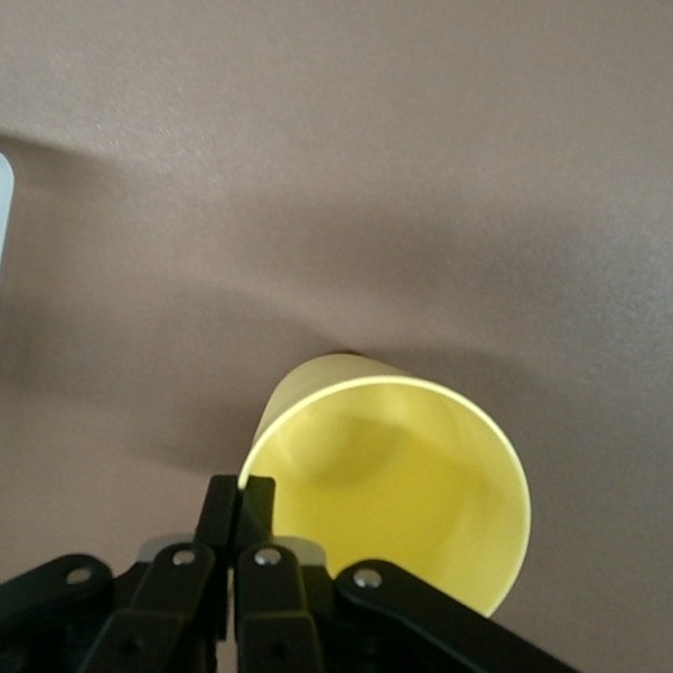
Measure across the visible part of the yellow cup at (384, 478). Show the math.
Physical span ≈ 7.4 cm
Edges: (256, 431), (527, 532)
Apparent span = √((527 − 256)² + (532 − 431)²) = 289 px
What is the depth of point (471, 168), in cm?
21.9
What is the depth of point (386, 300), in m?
0.229
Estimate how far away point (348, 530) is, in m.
0.210
